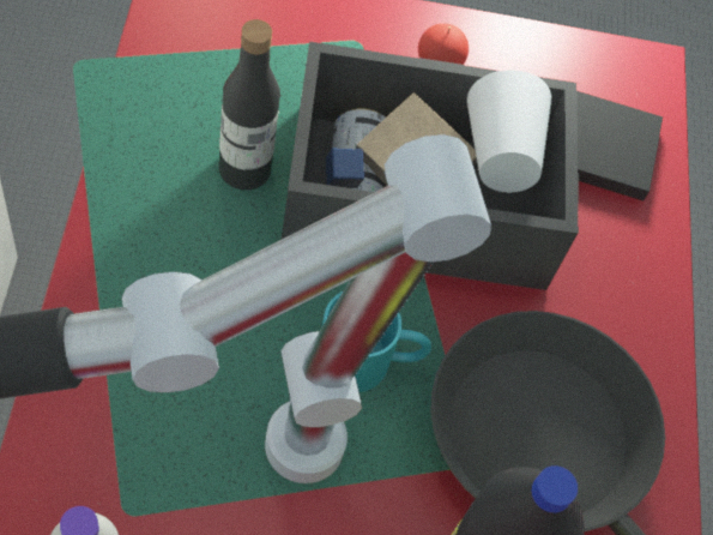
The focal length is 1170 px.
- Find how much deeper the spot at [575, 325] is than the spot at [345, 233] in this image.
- ~0.4 m
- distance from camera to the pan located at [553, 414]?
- ~1.2 m
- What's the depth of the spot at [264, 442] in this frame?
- ~1.2 m
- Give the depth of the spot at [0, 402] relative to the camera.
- ~2.1 m
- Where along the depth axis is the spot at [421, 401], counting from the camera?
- ~1.2 m
